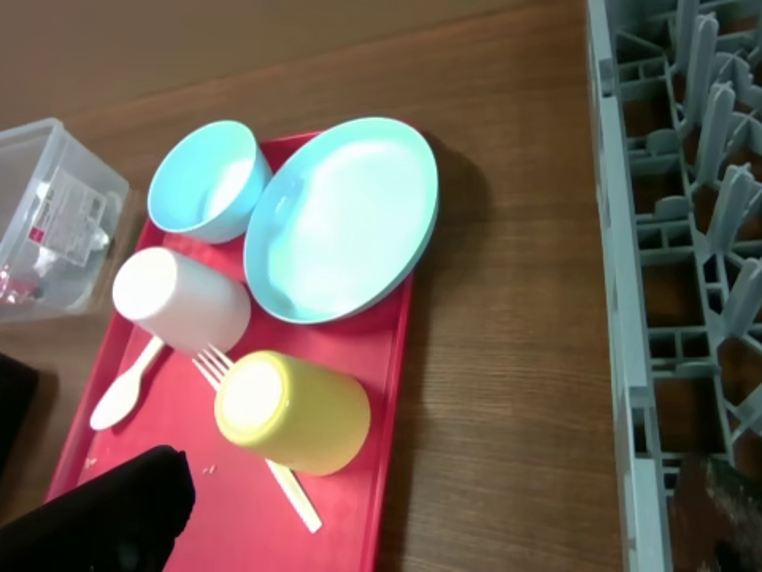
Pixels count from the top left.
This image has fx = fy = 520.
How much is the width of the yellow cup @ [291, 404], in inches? 2.4
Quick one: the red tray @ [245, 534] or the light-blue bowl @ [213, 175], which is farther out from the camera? light-blue bowl
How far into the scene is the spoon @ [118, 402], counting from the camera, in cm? 43.8
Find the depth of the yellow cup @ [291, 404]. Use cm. 29.1
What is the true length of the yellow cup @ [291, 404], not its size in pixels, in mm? 100
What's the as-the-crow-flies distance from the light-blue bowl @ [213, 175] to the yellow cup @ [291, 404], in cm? 30.5
